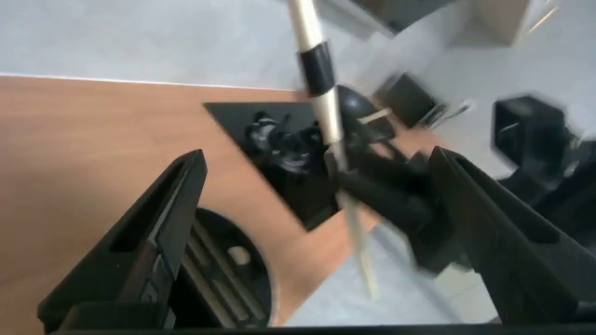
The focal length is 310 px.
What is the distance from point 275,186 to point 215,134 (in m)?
0.187

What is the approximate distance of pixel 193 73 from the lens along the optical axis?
77.7 centimetres

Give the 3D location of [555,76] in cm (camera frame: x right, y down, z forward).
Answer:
(117.1, -42.2, 132.8)

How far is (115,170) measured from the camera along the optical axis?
47.4 centimetres

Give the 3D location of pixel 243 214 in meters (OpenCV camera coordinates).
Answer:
(-0.106, 0.088, 0.597)

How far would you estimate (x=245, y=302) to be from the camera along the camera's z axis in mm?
250

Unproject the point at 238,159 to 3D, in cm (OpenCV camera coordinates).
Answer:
(-13.6, -2.5, 70.5)

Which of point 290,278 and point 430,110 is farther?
point 430,110

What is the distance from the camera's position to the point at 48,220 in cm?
36.6

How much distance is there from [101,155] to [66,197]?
0.099 meters

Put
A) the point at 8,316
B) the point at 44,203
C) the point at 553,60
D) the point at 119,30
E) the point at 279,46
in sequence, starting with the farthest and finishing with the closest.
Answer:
the point at 553,60 → the point at 279,46 → the point at 119,30 → the point at 44,203 → the point at 8,316

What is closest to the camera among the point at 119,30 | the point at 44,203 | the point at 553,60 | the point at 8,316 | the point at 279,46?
the point at 8,316

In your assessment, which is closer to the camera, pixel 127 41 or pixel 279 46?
pixel 127 41

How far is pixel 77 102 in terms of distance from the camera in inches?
20.31

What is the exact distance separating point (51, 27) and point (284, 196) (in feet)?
1.710

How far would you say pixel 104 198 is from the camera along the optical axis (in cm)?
43.3

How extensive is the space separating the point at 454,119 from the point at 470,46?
374 mm

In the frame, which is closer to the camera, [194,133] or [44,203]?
[44,203]

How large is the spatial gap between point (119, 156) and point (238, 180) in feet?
0.776

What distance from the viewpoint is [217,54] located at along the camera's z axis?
2.561 feet

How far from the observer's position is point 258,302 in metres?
0.257

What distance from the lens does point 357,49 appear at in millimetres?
1083

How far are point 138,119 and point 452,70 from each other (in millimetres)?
1586
